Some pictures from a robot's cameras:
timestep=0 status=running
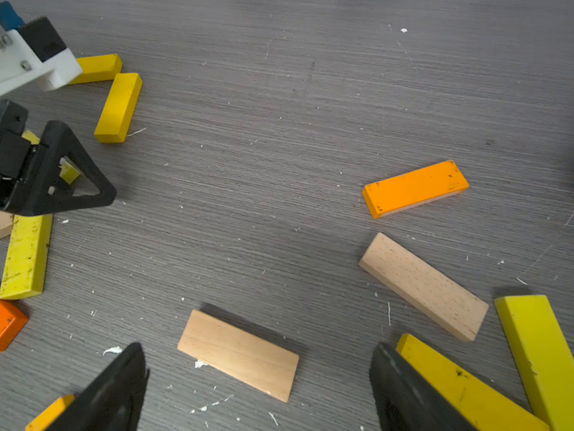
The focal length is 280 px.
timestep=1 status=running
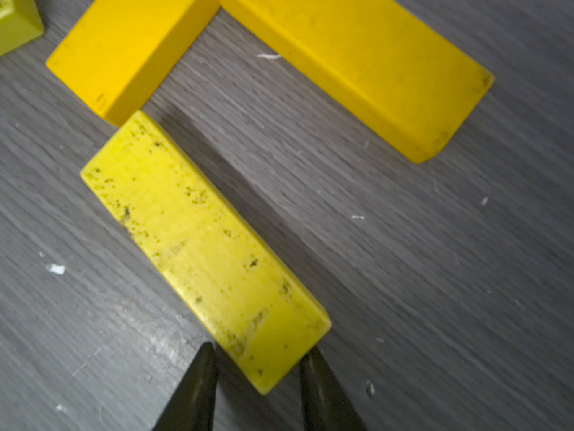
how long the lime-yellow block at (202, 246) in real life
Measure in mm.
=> 86 mm
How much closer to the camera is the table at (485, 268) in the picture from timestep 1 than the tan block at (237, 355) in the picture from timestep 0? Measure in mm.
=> 114 mm
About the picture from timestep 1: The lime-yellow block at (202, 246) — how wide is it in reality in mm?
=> 29 mm
